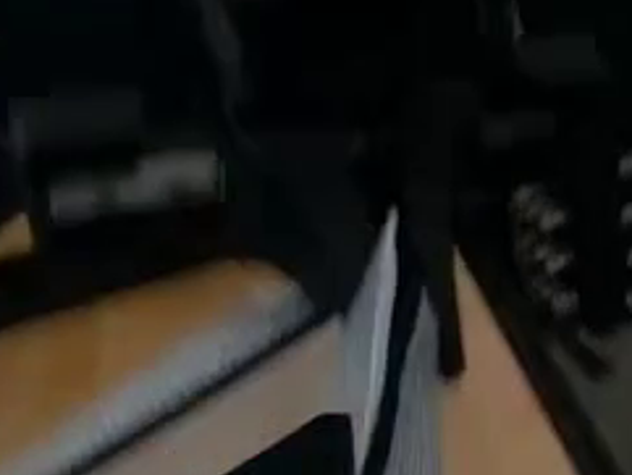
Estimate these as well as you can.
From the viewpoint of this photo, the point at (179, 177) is 10.1 inches away.
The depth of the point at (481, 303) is 20.8 inches.
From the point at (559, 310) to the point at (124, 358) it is 14.6 inches.
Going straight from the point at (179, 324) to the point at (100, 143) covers 14.9 inches.
